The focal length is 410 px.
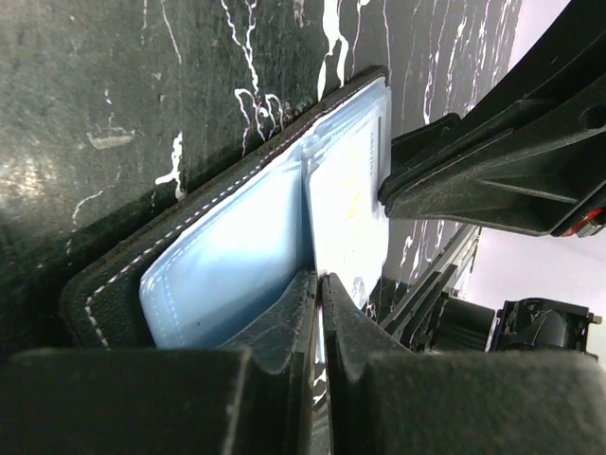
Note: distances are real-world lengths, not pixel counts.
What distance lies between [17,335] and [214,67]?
2.67 inches

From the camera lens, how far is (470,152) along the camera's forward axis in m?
0.158

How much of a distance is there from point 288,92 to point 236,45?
0.027 meters

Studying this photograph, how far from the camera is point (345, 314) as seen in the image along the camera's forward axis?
0.327 ft

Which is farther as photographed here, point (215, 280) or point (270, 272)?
point (270, 272)

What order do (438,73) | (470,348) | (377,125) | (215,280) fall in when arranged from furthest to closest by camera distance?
(470,348) → (438,73) → (377,125) → (215,280)

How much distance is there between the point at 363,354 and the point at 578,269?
68.1cm

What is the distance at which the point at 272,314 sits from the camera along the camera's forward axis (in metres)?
0.101

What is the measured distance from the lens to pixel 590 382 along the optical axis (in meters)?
0.031

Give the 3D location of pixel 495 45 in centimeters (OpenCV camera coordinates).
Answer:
(20.8, -19.5, 42.9)

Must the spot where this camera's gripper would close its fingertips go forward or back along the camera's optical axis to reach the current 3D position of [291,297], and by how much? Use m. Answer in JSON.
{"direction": "back", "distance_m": 0.036}

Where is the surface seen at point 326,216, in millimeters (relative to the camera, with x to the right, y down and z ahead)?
(8, -4, 139)

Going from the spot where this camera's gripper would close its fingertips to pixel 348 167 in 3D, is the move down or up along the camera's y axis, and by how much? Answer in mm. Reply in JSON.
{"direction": "up", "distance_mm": 41}

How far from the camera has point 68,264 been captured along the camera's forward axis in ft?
0.257

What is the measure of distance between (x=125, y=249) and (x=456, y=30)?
0.278 meters

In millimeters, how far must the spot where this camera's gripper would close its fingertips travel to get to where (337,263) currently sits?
11

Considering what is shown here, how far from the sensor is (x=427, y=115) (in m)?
0.262

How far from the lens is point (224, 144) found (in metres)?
0.107

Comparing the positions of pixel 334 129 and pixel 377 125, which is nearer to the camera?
pixel 334 129

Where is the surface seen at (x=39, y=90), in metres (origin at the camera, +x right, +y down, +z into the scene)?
(-0.042, -0.022, 0.067)

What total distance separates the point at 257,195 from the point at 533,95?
0.380ft

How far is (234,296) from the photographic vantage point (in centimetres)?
10.8

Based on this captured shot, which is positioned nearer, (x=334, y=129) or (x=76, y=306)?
(x=76, y=306)

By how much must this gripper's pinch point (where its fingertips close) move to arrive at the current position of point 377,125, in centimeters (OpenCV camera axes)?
(2.5, -6.1, 1.7)

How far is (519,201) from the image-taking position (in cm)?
17.4

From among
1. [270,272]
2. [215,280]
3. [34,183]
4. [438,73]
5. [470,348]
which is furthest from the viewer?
[470,348]
